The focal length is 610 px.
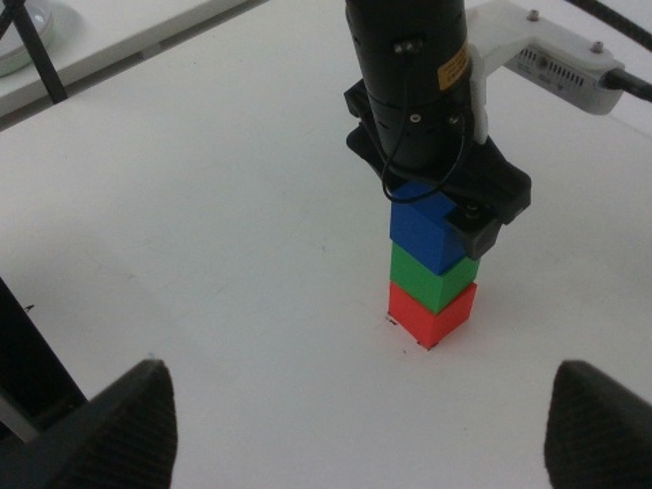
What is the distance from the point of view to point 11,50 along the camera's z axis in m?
0.75

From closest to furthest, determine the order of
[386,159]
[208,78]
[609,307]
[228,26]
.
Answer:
[386,159] < [609,307] < [208,78] < [228,26]

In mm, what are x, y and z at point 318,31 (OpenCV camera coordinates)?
(-10, -277, 802)

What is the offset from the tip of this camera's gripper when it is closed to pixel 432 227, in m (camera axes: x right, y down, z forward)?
(0.062, -0.042, 0.277)

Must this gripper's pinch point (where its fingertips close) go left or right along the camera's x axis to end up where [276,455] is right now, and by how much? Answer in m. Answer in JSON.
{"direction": "left", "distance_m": 0.045}

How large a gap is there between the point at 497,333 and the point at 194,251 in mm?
289

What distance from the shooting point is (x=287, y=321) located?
541 millimetres

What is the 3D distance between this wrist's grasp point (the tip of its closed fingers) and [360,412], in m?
0.38

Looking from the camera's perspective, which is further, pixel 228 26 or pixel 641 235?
pixel 228 26

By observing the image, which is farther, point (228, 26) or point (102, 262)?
point (228, 26)

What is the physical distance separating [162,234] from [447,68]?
0.39 meters

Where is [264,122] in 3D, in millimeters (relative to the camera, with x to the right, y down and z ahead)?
(-70, -138, 699)

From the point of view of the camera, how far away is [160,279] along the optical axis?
1.884 feet

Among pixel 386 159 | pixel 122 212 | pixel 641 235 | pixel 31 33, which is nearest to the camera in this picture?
pixel 386 159

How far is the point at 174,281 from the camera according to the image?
0.57 metres

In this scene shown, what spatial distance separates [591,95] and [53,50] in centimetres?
68.6

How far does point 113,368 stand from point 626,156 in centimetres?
54.6

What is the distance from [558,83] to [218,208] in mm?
367

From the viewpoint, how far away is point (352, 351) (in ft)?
1.71

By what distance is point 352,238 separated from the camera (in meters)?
0.59

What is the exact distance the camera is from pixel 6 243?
0.61m

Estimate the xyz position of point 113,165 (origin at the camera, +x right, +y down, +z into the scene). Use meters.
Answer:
(-0.230, -0.086, 0.669)

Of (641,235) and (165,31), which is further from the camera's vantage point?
(165,31)

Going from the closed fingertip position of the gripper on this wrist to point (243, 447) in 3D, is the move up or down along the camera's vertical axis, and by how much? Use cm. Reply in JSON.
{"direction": "down", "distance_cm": 12.5}

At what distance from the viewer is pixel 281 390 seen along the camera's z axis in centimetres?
50.2

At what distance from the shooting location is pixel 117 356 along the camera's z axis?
52.9 cm

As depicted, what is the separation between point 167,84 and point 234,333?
0.36 metres
